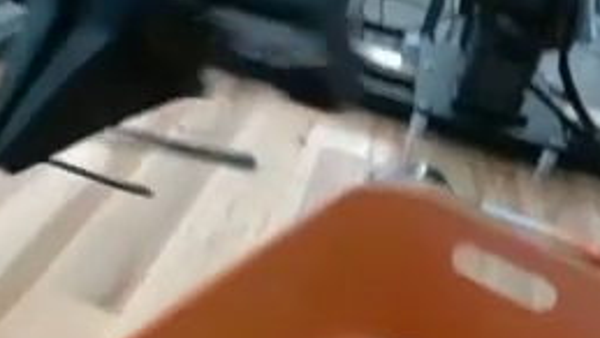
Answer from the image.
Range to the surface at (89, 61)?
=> 26.0 cm.
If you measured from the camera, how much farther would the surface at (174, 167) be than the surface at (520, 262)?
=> 15.0 cm.
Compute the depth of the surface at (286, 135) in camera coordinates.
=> 55.1 cm.
